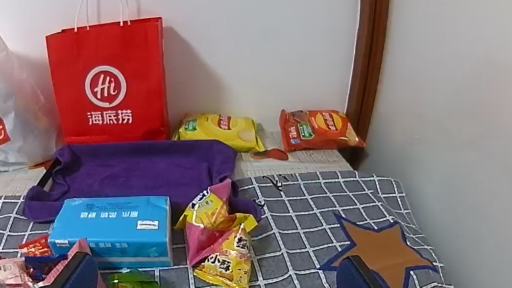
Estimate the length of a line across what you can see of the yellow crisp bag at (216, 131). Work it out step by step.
Real size: about 17.1 cm
Edge pixels: (178, 127), (259, 136)
Size in the image = sqrt((259 - 178)^2 + (136 - 127)^2) = 81 px
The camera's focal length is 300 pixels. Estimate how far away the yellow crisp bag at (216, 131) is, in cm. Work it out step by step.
Depth = focal length * real size / size in the image = 300 * 17.1 / 81 = 63.3 cm
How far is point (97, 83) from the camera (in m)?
0.529
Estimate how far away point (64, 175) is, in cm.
52.7
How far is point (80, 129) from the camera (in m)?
0.577
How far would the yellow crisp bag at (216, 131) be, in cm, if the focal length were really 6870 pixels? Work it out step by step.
Depth = focal length * real size / size in the image = 6870 * 17.1 / 81 = 1450.3 cm
